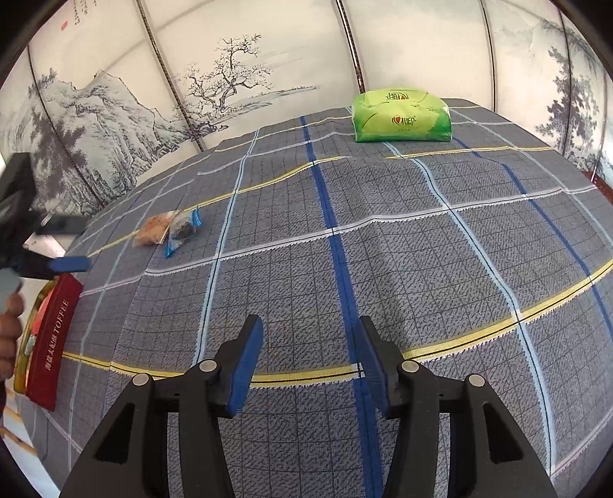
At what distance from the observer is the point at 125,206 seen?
44.4cm

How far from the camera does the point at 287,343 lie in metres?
0.133

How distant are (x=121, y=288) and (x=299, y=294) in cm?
23.2

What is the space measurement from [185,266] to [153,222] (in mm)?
106

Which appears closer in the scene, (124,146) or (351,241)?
(351,241)

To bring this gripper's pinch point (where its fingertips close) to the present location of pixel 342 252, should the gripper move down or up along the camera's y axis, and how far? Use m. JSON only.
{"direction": "up", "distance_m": 0.042}

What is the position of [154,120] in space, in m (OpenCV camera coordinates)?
(-0.460, -0.417, 0.504)

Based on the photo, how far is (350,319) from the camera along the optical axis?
133 millimetres

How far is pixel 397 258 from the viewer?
15.1 cm

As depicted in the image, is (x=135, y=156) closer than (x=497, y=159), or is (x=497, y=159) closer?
(x=497, y=159)

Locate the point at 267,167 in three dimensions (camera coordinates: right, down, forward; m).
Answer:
(-0.054, -0.126, 0.301)

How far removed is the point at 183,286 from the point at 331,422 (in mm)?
166

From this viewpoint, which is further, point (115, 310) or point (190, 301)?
point (115, 310)

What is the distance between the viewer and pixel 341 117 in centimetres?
38.7

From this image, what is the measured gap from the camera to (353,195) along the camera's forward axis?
21.0 centimetres

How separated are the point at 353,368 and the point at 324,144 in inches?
11.64

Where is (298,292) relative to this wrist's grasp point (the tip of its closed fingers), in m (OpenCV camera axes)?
(-0.007, -0.015, 0.027)

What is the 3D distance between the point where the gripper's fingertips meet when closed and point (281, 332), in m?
0.021

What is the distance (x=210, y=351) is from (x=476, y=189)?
26.4 centimetres

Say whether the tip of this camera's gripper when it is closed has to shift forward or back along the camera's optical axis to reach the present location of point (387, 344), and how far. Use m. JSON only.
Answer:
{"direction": "back", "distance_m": 0.035}

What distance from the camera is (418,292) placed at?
13.0 centimetres

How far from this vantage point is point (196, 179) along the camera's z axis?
1.158 ft

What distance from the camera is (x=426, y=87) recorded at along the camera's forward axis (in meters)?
0.473

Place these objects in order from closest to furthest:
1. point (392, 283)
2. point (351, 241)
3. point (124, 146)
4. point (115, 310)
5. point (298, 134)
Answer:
1. point (392, 283)
2. point (351, 241)
3. point (115, 310)
4. point (298, 134)
5. point (124, 146)

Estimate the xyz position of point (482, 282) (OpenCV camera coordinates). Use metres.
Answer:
(0.113, 0.015, 0.121)

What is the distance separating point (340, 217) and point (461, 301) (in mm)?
118

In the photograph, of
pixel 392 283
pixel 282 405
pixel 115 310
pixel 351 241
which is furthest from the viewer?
pixel 115 310
